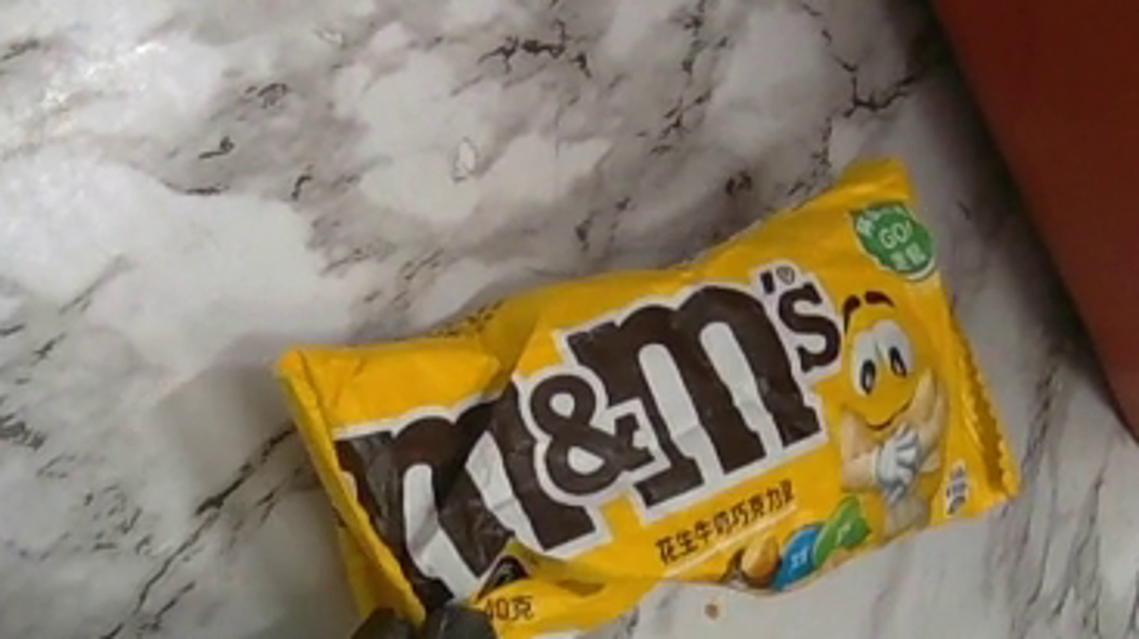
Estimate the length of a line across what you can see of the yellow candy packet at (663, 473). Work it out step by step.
True size ≈ 4.2 cm
Edge pixels: (599, 276), (699, 580)
Size in pixels = sqrt((699 - 599)^2 + (580 - 276)^2) = 320 px
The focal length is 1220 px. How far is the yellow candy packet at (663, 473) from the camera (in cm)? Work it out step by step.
Distance = focal length * true size / size in pixels = 1220 * 4.2 / 320 = 16.0 cm
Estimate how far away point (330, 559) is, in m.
0.155
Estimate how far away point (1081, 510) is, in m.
0.331
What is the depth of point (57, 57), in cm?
12.9
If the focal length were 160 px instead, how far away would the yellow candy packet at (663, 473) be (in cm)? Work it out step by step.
Distance = focal length * true size / size in pixels = 160 * 4.2 / 320 = 2.1 cm
